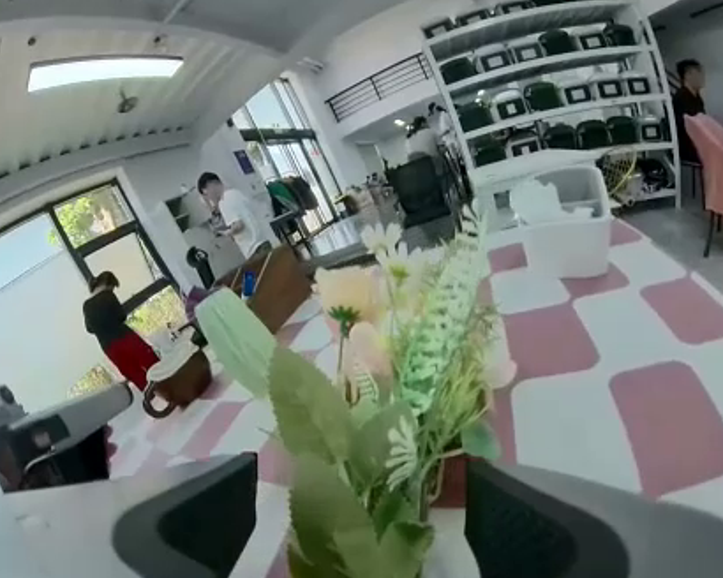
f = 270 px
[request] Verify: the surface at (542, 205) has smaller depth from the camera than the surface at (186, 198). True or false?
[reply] true
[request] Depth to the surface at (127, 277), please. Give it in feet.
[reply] The camera is 8.7 ft from the surface at (127, 277).
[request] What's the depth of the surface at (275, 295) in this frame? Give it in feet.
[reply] Somewhere near 1.5 ft.
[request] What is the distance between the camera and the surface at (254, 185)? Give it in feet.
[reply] Approximately 14.4 ft.
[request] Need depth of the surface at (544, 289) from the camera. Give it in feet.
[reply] I'd say 0.8 ft.
